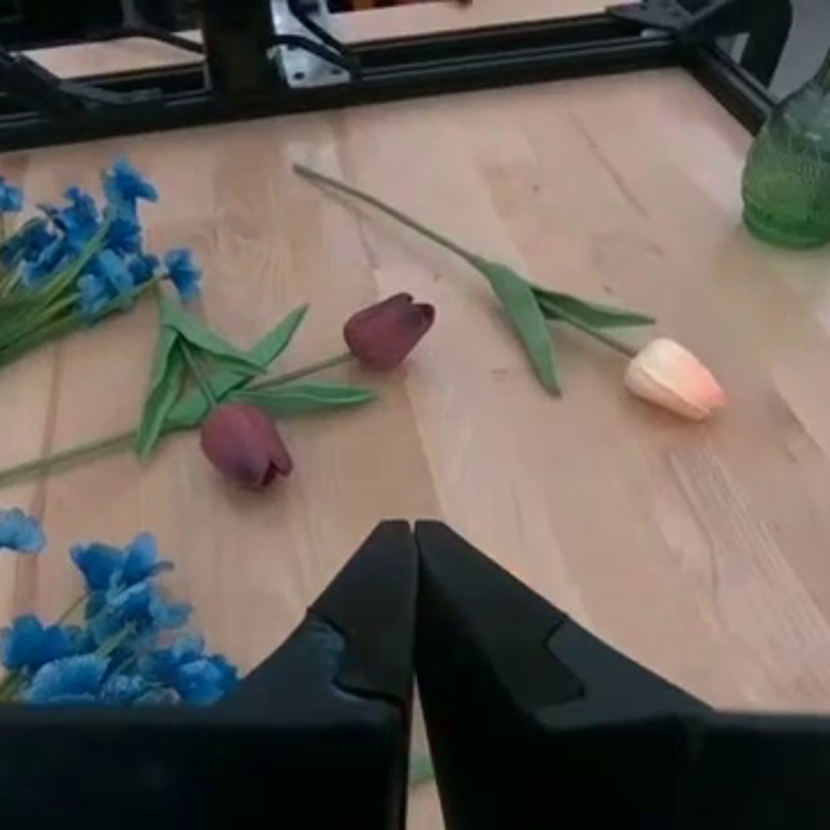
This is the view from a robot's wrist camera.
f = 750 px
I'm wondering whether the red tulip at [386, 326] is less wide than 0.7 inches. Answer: no
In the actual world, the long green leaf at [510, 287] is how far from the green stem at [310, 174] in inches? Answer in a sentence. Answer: Taking depth into account, the long green leaf at [510, 287] and the green stem at [310, 174] are 7.6 inches apart.
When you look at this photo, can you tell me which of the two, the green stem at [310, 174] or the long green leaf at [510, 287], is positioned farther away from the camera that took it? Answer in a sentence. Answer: Comparing the long green leaf at [510, 287] and the green stem at [310, 174], the more distant object is the green stem.
